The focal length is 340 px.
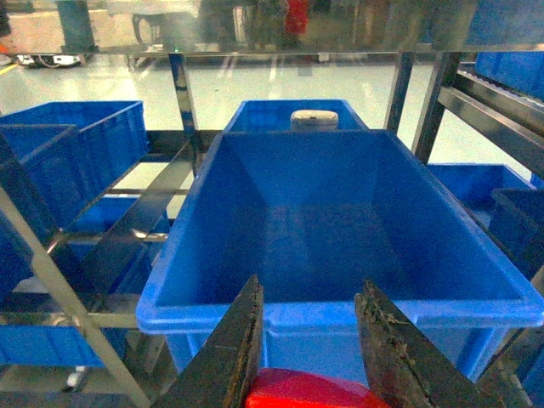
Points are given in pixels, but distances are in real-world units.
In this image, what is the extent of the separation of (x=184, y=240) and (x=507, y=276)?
32.3cm

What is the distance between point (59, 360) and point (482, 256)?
98.2cm

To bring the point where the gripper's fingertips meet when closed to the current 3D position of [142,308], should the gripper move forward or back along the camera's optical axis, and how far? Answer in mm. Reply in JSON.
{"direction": "forward", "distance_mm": 185}

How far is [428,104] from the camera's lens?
0.96 m

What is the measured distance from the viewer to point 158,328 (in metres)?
0.28

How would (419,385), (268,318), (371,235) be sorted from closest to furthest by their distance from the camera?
(419,385), (268,318), (371,235)

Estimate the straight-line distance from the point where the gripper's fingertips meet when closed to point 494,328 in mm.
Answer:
266

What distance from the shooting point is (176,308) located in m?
0.28

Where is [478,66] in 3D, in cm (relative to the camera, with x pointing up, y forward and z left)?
(41.4, 97.1, -57.4)

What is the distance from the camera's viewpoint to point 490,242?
0.35 m

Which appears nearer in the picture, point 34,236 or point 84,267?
point 34,236

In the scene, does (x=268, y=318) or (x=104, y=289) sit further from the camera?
(x=104, y=289)

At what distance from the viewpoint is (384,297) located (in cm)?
8.8

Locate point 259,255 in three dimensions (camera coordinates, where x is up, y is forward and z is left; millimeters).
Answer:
(-82, 623, 34)

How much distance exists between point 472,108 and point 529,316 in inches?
26.21

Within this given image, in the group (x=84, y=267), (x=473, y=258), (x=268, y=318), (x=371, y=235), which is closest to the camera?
(x=268, y=318)

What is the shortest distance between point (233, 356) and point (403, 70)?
41.43 inches

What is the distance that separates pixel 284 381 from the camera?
7.8cm

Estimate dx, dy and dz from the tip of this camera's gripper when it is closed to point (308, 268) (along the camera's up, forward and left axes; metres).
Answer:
(-0.077, 0.490, -0.044)

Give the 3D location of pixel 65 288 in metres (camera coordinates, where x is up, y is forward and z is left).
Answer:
(-0.110, 0.474, 0.300)

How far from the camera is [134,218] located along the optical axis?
694 millimetres

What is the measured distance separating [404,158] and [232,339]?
558mm

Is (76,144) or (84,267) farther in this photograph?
(76,144)

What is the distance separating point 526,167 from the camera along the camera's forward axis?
2.038 feet

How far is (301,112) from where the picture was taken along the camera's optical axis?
946mm

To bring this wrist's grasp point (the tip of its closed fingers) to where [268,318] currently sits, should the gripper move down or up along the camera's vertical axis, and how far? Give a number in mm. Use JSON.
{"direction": "down", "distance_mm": 64}

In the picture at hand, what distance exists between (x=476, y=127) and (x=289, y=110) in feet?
1.71
